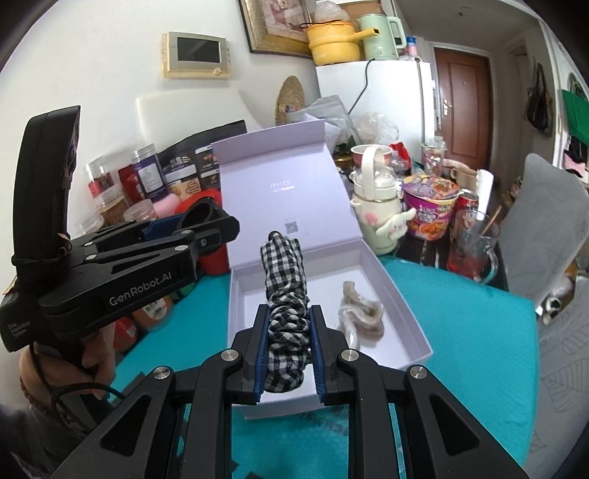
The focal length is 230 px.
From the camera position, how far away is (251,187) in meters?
0.397

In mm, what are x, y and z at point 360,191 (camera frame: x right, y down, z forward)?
(116, -99, 350)

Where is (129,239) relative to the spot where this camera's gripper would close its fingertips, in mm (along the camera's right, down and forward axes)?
(-124, -46, 14)

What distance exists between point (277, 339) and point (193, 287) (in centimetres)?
37.5

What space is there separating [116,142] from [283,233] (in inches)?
17.08

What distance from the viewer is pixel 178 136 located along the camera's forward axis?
0.473 metres

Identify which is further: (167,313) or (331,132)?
(331,132)

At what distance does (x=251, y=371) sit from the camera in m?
0.069

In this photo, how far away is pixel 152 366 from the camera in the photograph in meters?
0.283

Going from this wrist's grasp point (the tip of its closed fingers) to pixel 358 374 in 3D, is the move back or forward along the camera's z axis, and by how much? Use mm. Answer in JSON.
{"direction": "back", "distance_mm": 66}

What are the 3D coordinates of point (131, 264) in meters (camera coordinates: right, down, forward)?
(-0.073, 0.006, 0.086)

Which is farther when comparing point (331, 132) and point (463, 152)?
point (463, 152)

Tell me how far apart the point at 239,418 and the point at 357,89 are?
1.064 meters

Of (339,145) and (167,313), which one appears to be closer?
(167,313)

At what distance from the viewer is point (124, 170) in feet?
1.252

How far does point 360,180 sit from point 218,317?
12.86 inches

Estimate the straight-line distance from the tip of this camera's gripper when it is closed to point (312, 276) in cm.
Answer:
25.8

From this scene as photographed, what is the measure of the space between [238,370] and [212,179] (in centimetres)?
43.8

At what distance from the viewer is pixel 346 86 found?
748 millimetres

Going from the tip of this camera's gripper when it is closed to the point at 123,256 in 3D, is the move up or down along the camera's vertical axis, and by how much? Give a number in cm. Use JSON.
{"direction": "up", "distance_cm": 3.4}

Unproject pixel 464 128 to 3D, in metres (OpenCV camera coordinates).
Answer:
(2.644, -1.856, 2.272)

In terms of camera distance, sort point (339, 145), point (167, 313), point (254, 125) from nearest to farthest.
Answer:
point (167, 313) < point (339, 145) < point (254, 125)

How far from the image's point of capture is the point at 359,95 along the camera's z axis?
0.740 metres

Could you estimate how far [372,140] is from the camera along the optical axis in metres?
0.596

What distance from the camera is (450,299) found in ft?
0.909

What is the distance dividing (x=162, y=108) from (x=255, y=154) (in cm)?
29.8

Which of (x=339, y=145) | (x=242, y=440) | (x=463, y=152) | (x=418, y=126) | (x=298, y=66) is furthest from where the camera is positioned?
(x=463, y=152)
